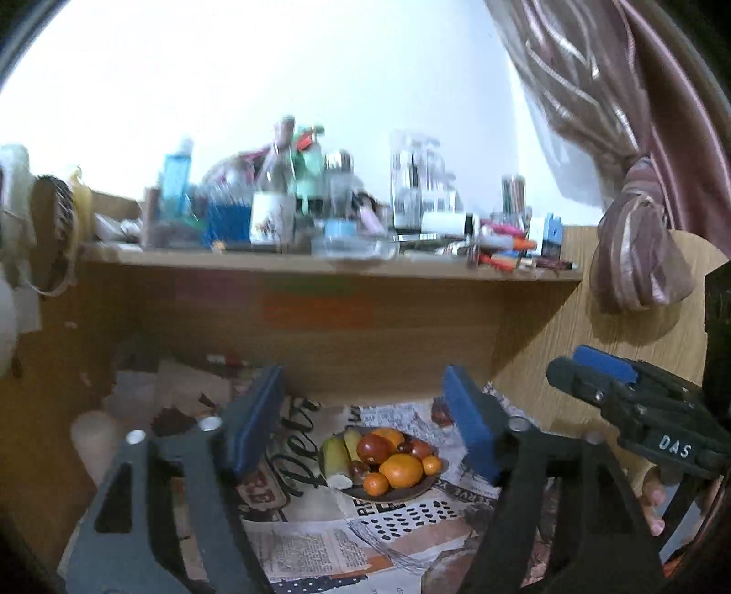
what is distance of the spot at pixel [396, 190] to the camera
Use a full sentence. The range from the camera to the spot at pixel [396, 190] is 0.438 metres.
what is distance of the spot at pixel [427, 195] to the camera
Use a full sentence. The range from the camera to the spot at pixel [427, 195] is 0.469 metres.
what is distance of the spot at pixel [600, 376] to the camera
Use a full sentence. The range from the camera to the spot at pixel [600, 376] is 0.107 metres.
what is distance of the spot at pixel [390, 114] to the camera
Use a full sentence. The range from the camera to the spot at pixel [390, 114] is 0.480 metres.
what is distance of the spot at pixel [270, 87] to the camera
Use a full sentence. The range from the camera to the spot at pixel [270, 87] is 0.413 metres.
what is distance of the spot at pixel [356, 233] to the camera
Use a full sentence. The range from the camera to the spot at pixel [356, 233] is 0.299 metres.
